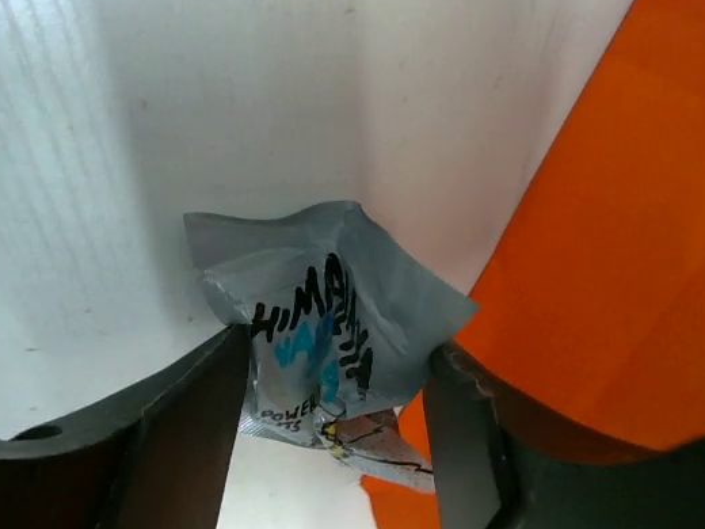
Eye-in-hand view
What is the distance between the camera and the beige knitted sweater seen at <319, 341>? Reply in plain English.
This photo doesn't show any beige knitted sweater.

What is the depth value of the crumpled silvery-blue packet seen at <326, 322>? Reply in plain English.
Depth: 5.6 in.

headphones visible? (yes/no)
no

